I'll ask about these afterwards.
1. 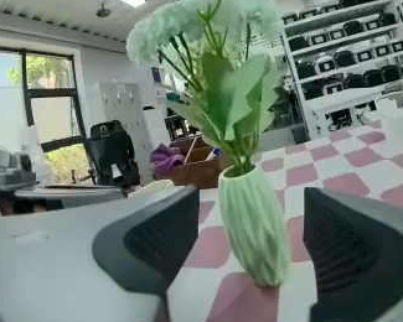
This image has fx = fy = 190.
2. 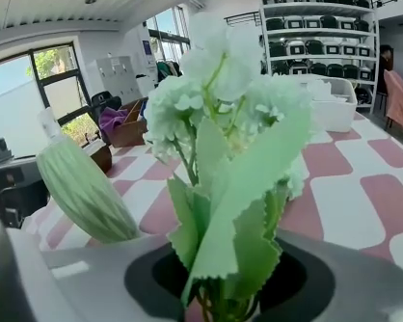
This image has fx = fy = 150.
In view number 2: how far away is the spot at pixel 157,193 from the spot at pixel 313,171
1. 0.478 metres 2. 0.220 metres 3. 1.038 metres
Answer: 2
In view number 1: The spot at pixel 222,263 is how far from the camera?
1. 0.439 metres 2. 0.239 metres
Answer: 2
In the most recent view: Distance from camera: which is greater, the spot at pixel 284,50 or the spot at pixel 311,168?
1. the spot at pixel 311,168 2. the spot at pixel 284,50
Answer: 2
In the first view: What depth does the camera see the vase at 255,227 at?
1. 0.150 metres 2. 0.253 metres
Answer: 1
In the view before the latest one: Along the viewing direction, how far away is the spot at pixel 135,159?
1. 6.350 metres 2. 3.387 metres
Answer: 2
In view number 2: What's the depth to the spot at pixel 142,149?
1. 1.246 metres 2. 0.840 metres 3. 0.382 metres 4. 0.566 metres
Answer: 3
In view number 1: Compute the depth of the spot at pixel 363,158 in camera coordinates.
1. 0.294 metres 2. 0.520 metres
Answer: 1
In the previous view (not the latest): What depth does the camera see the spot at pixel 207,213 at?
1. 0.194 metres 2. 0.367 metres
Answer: 2
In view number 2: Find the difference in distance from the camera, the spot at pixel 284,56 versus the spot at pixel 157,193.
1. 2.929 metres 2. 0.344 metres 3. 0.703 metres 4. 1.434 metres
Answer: 4
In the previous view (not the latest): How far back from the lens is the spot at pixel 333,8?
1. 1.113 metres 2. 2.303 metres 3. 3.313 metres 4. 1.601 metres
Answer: 4
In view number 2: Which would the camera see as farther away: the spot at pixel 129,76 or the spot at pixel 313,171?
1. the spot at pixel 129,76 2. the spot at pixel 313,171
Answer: 1
